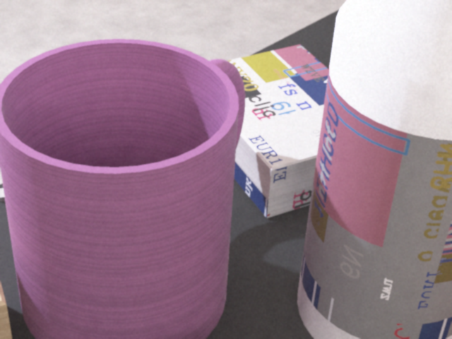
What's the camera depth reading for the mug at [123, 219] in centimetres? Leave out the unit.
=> 25.9
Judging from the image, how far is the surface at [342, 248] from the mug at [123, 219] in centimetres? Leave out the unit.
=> 7.7
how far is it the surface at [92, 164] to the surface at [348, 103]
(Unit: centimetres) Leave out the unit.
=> 12.5
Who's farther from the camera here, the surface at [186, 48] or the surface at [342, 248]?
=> surface at [186, 48]
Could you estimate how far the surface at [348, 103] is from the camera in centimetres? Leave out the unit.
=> 25.7
